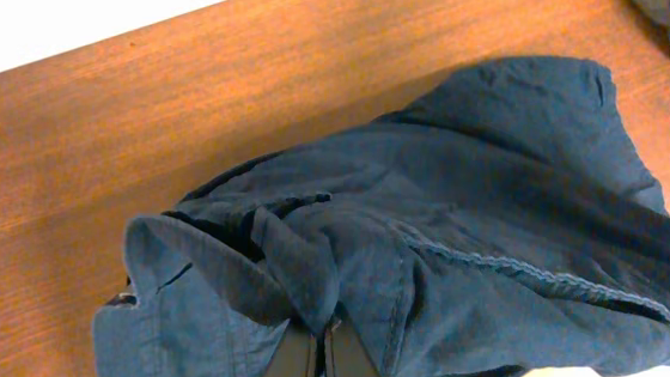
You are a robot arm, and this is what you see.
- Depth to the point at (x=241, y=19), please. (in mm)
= 389
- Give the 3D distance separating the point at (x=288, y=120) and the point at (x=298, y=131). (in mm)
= 14
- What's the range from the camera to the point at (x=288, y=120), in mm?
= 375
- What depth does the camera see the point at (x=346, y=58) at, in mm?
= 391
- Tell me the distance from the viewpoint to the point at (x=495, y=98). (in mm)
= 380
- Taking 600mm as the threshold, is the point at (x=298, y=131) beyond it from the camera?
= nope
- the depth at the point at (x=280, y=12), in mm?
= 394
